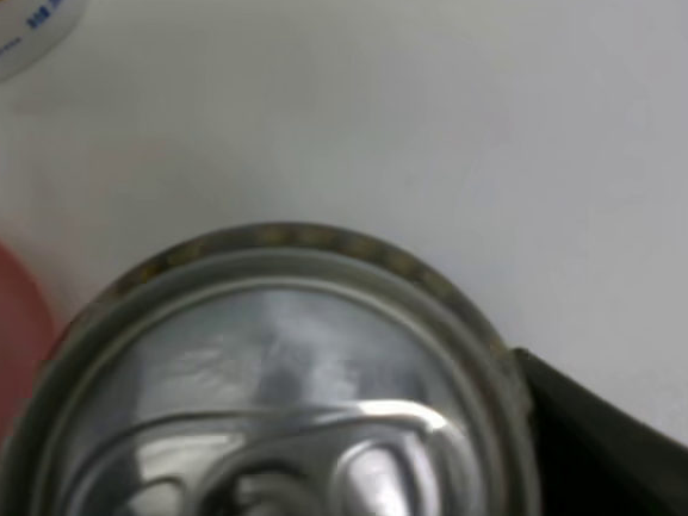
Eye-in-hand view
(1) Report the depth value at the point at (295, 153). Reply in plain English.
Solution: From the viewpoint of this photo, the point at (295, 153) is 205 mm away.
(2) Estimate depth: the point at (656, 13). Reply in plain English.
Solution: The point at (656, 13) has a depth from the camera of 204 mm.
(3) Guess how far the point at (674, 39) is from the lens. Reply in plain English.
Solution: The range from the camera to the point at (674, 39) is 202 mm.
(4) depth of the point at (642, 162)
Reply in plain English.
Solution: Relative to the camera, the point at (642, 162) sits at a depth of 195 mm.
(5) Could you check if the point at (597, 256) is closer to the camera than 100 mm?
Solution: no
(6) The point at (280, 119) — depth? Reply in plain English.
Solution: The estimated depth of the point at (280, 119) from the camera is 208 mm.
